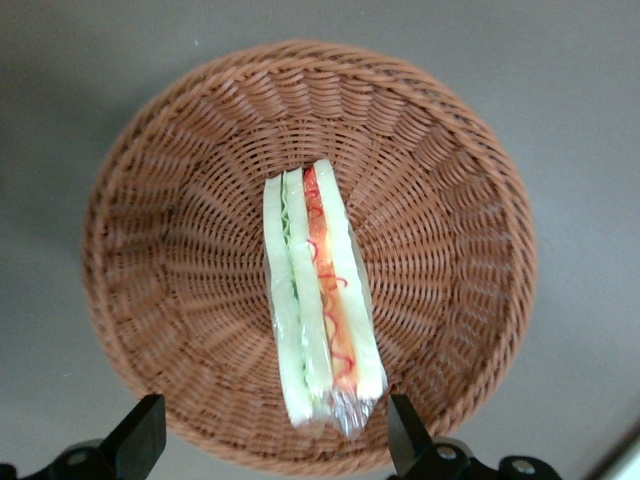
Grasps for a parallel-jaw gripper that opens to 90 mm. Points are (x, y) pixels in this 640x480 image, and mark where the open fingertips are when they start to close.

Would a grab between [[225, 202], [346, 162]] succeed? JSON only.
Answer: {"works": false, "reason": "off_balance"}

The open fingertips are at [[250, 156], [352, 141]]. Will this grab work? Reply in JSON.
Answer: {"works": false, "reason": "slips"}

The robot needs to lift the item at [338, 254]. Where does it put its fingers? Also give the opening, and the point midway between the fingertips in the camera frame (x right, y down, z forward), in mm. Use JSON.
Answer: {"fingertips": [[267, 365], [387, 316]], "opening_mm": 70, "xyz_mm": [2, 51, 205]}

